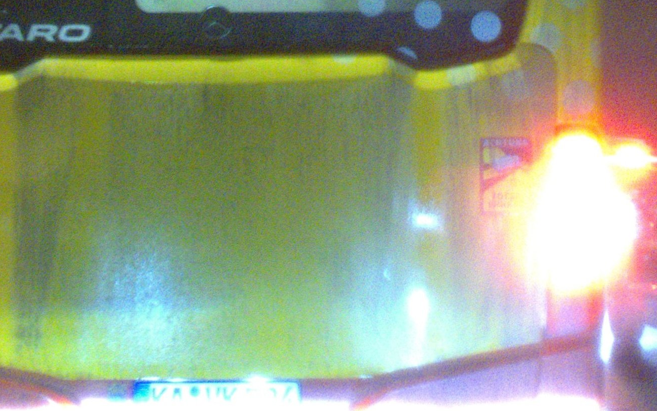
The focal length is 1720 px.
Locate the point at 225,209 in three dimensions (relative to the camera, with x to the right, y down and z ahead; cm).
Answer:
(-32, 1, 537)

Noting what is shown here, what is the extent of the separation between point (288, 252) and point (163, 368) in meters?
0.53

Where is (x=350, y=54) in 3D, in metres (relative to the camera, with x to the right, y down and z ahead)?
(0.07, -0.46, 5.34)

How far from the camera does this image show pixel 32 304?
5375mm

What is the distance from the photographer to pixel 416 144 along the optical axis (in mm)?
5355

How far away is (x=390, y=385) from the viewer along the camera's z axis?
539 centimetres

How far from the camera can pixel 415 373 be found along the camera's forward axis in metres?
5.39

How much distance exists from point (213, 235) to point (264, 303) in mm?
267

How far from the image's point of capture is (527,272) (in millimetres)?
5411

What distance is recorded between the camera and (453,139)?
5.40 metres

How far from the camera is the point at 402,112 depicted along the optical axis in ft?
17.6

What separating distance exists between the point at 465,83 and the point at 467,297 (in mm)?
668

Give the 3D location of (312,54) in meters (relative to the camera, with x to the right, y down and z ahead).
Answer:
(-0.05, -0.47, 5.35)

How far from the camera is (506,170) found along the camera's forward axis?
17.7ft

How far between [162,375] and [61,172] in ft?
2.31

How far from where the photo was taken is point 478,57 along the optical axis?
5.36 meters

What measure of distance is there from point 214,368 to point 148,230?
476mm

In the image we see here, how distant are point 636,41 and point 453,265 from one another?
35.2 inches
